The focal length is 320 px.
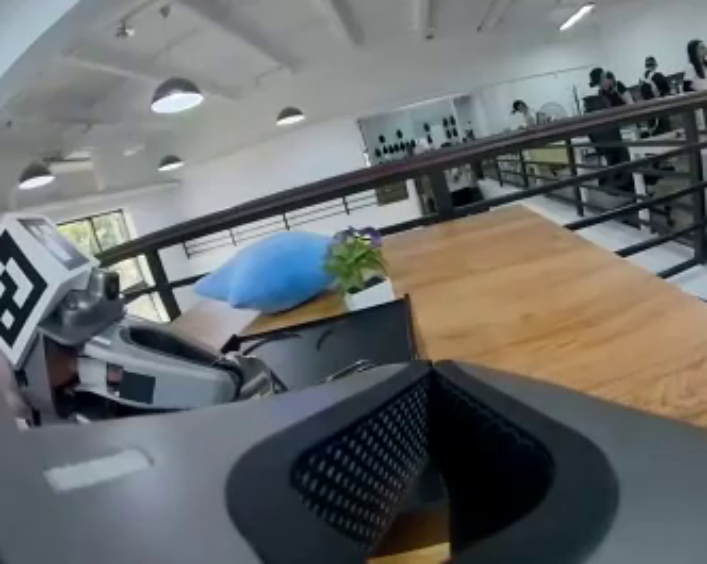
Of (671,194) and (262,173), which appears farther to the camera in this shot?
(262,173)

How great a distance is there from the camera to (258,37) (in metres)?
4.339

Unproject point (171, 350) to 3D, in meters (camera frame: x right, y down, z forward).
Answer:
(-0.148, 0.058, 0.263)

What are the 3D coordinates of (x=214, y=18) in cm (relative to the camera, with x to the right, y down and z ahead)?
(-207.2, -327.5, 337.8)

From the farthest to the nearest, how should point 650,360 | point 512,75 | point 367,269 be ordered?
point 512,75
point 367,269
point 650,360

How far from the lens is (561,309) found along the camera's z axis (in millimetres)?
370

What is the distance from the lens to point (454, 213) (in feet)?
3.500

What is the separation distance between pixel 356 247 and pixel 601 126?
1.076 meters

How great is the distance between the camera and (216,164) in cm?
582.1

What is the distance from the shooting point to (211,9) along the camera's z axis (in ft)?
10.791

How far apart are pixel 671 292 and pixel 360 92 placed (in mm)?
5888

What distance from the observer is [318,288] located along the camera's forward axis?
0.657 meters

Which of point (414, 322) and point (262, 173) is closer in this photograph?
point (414, 322)

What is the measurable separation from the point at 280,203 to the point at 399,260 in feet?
1.854

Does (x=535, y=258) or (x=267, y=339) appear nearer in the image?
(x=267, y=339)

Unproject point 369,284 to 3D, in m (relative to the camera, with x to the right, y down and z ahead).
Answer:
(0.024, 0.004, 0.505)

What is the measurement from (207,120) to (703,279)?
719.0cm

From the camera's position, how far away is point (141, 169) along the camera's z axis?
5784 millimetres

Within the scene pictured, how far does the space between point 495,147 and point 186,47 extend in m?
5.279

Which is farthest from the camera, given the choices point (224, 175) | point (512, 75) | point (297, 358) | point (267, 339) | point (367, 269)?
point (224, 175)

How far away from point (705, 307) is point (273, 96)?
6432mm

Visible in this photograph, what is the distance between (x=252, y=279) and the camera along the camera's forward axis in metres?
0.581

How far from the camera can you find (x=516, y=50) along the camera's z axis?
4321mm
